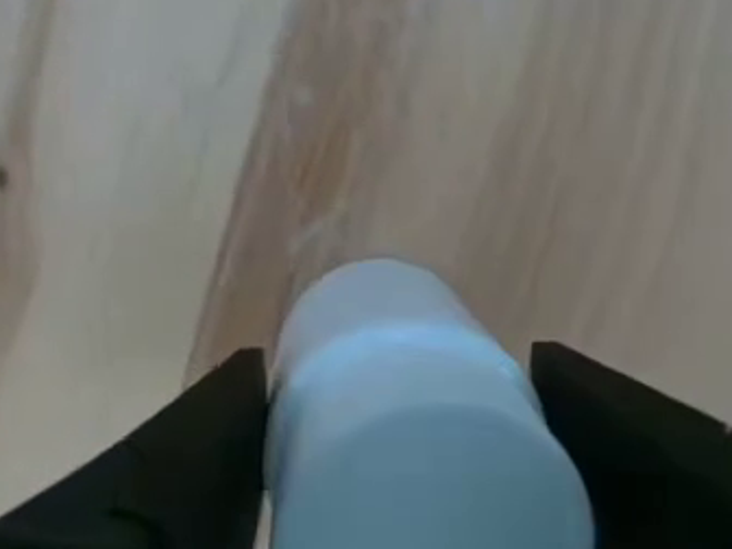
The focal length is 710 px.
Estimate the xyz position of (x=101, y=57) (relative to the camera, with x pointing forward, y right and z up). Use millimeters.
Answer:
(142, -55, 45)

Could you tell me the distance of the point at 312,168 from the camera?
0.152m

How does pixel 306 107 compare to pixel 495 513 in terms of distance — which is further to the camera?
pixel 306 107

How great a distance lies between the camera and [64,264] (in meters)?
0.150

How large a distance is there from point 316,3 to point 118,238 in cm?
6.6

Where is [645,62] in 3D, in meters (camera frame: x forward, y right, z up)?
(0.155, 0.061, 0.046)

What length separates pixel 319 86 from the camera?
148mm

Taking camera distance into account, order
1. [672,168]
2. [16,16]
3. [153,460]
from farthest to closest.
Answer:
[672,168]
[16,16]
[153,460]

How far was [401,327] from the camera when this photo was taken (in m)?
0.088

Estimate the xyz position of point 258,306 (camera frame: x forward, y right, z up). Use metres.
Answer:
(0.157, -0.024, -0.007)

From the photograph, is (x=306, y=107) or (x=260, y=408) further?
(x=306, y=107)

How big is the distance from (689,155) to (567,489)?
0.360 ft

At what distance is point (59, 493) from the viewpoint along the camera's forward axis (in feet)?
0.208

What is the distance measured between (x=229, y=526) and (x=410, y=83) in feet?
0.333

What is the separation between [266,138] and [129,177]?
0.101 ft

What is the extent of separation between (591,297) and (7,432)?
0.448ft

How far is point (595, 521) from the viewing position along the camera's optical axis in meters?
0.086

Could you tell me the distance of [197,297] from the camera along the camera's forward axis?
0.155m

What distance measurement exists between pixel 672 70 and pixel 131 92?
11.7 cm

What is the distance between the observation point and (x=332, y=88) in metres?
0.149

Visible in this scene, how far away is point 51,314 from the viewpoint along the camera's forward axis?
152 mm

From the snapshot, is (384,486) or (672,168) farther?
(672,168)

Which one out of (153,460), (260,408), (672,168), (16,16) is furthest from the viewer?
(672,168)
